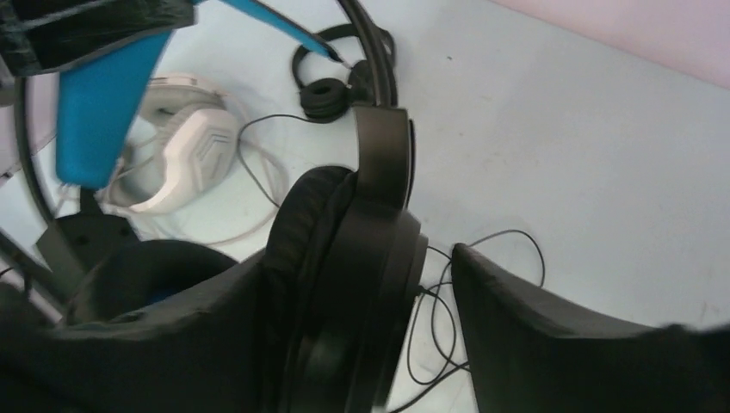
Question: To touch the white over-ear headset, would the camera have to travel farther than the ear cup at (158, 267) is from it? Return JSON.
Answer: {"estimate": "yes"}

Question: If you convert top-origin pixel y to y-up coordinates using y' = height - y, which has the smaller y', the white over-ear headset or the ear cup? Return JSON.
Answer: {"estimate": "the ear cup"}

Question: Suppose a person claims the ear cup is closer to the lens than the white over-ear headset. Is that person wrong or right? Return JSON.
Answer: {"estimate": "right"}

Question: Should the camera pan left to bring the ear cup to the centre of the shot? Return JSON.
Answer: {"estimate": "yes"}

